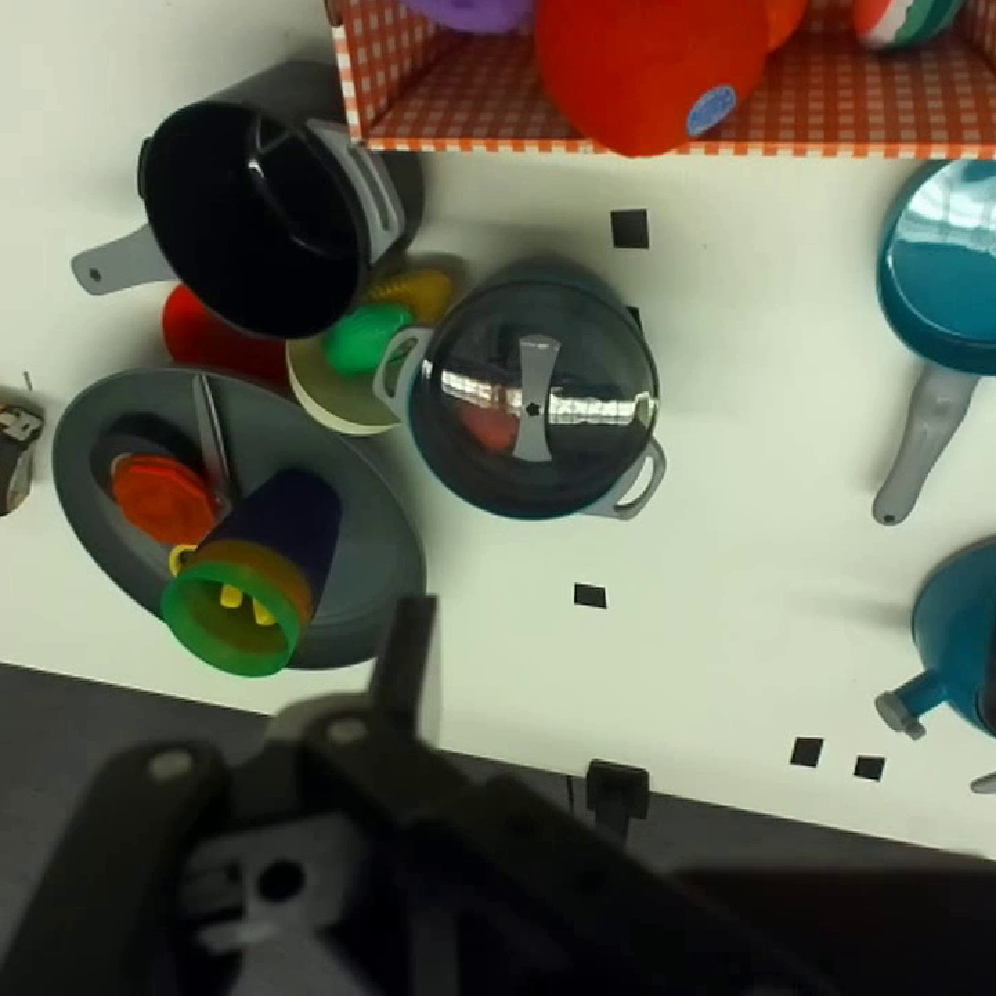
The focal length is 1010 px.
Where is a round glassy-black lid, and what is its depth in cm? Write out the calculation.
Location: (533, 401)
Edge pixels: (452, 312), (618, 478)
Size in pixels = sqrt((618 - 452)^2 + (478 - 312)^2) = 235 px
Real size: about 11.3 cm
Distance from the camera = focal length * real size / size in pixels = 1010 * 11.3 / 235 = 48.6 cm
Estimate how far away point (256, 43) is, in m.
0.50
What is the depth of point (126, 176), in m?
0.56
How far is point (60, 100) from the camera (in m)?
0.54
